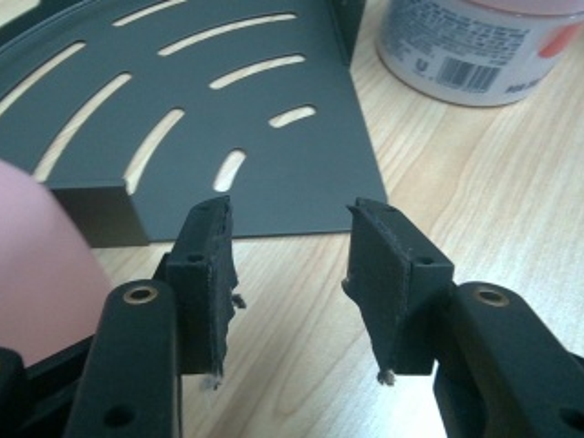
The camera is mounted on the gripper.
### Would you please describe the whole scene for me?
A pair of black gripper jaws with worn, ragged pads reaches in from the bottom of the view. Beyond them is a dark, slotted rack with a rounded shape, with a smooth pink object at the left and a printed container with a barcode at the upper right. Everything is set against a light wood-grain surface.

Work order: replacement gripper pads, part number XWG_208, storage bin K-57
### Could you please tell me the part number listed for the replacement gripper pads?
The part number listed is XWG_208.

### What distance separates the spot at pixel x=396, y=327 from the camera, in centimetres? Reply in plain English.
8.0 centimeters, roughly.

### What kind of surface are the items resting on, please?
A light wood-grain surface

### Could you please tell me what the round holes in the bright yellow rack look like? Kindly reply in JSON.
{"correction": "The rack is dark grey or black rather than bright yellow, and its openings are curved slots rather than round holes.", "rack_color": "dark grey or black", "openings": "elongated curved slots arranged in arcs"}

